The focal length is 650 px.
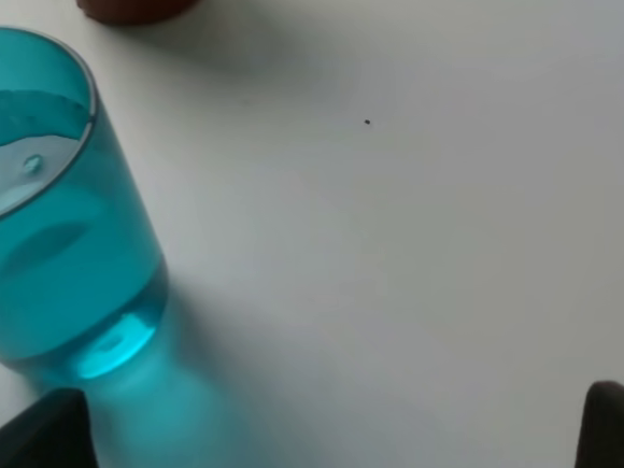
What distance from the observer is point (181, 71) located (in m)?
0.30

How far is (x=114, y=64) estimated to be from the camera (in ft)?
1.01

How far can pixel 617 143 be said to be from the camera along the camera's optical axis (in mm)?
272

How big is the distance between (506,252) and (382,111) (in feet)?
0.27

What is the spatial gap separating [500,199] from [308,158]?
80mm

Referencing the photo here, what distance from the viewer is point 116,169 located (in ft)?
0.57

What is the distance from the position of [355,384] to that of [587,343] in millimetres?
81

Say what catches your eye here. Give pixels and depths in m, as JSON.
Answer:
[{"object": "teal cup", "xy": [51, 215], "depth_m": 0.153}]

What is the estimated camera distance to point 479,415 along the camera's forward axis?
0.705ft

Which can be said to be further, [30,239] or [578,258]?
[578,258]

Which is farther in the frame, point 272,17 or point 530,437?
point 272,17

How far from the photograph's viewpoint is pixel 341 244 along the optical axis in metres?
0.25

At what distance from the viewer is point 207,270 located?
0.25 m

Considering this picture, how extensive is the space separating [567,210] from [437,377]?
8.8 cm

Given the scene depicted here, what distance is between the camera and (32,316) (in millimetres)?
176

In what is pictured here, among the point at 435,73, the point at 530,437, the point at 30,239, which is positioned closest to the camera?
the point at 30,239

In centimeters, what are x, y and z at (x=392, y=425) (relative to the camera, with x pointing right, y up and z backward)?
(2.6, -6.3, -21.4)

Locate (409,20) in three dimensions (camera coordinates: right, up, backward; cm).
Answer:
(4.7, 10.2, -31.6)
